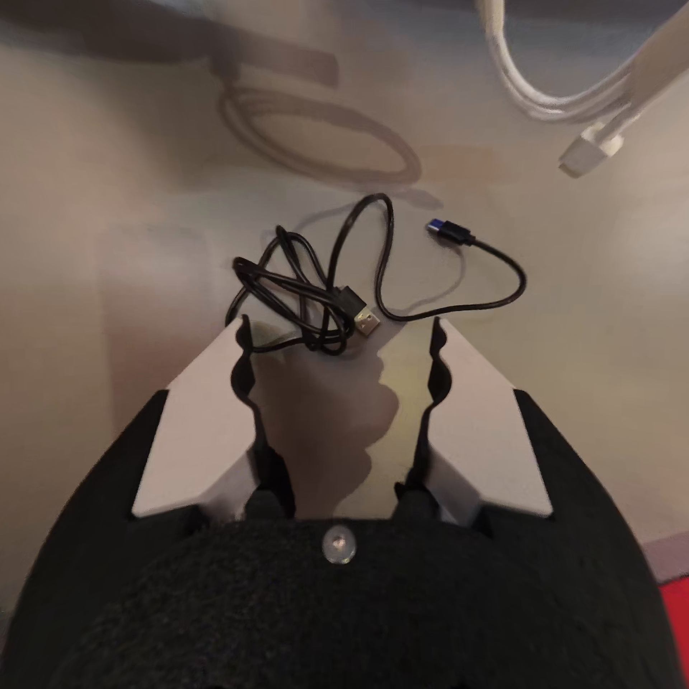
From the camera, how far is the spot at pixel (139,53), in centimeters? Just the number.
14.5

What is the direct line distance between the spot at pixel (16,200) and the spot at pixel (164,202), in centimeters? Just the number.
6.7

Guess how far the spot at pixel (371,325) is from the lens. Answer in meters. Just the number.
0.167

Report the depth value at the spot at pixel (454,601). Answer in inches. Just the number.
1.7

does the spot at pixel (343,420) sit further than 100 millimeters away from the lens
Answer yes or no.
Yes

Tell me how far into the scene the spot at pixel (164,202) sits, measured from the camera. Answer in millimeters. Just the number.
150

